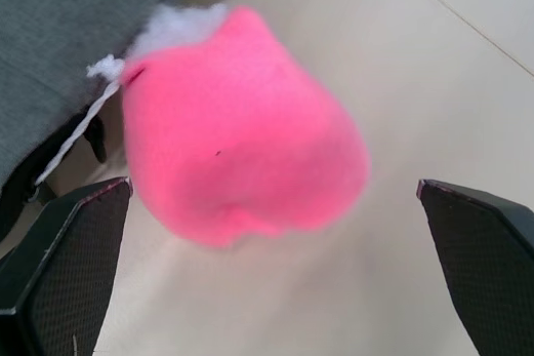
Hey, how wide's the fuzzy pink toy near 241,131 (centimetres)? Roughly is fine. Answer in a sentence.
=> It measures about 9 centimetres.
